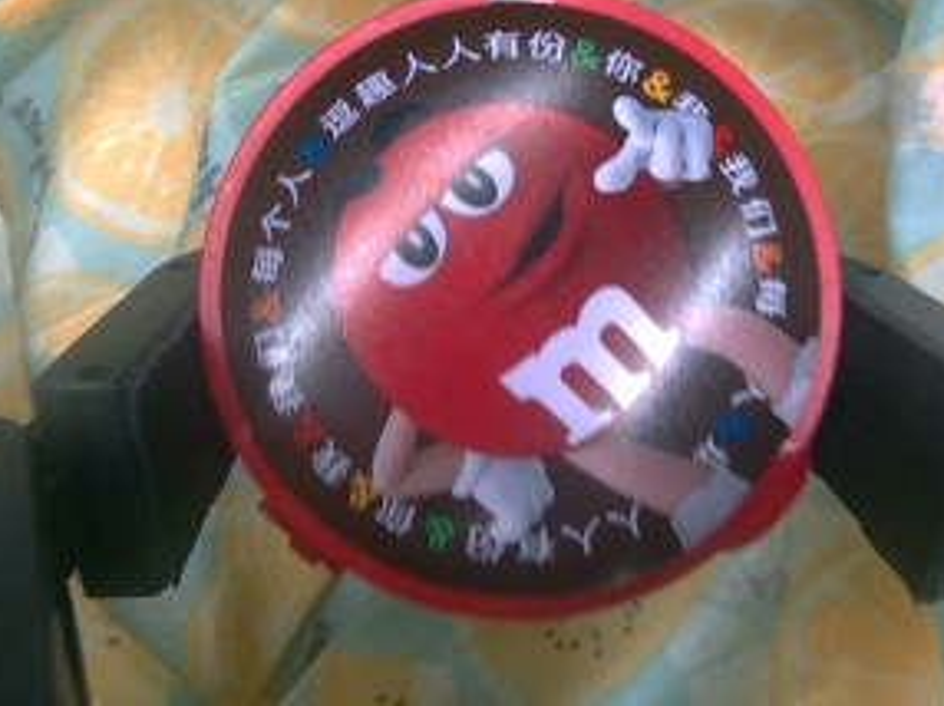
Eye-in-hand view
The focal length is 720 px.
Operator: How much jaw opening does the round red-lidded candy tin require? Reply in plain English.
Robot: About 0.058 metres across.
